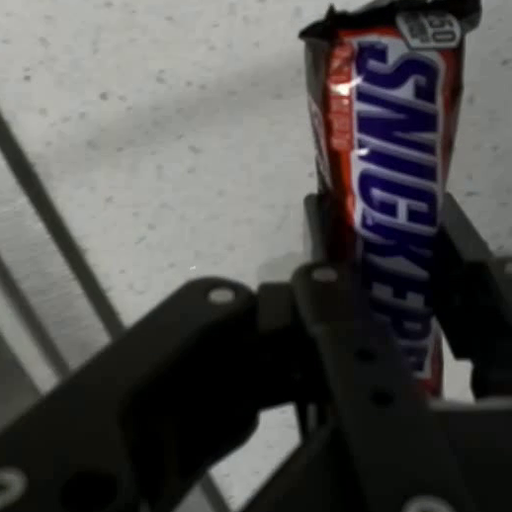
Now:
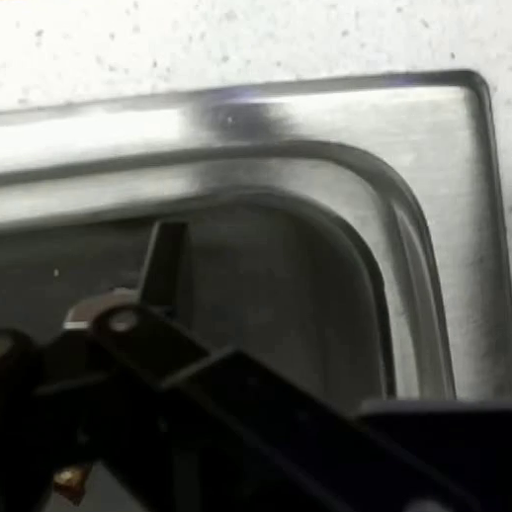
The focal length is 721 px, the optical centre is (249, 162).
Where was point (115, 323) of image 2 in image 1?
on the gripper
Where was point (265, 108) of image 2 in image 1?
out of view
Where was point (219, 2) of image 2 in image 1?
out of view
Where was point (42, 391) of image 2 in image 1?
on the gripper
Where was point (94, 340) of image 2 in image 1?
on the gripper
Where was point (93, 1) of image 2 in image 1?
out of view
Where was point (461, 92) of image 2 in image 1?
out of view
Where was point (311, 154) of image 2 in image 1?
out of view
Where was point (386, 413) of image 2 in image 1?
on the gripper
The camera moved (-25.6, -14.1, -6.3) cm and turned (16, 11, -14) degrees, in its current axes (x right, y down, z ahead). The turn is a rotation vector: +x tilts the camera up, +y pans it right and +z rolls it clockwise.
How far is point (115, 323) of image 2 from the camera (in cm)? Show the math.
Match in image 1: it moves with the camera, so can't triangulate
Depth ~ 11.0 cm
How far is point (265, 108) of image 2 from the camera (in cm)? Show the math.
Match in image 1: out of view, so can't triangulate
Depth ~ 26.4 cm
